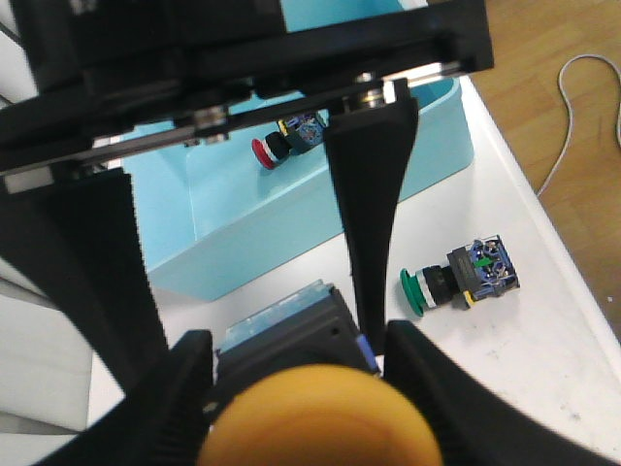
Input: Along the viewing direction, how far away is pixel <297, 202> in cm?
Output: 37.3 centimeters
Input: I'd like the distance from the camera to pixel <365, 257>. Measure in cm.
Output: 13.9 centimeters
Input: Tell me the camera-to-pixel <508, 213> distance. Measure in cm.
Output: 36.8 centimeters
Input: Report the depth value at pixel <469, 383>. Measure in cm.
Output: 7.8 centimeters
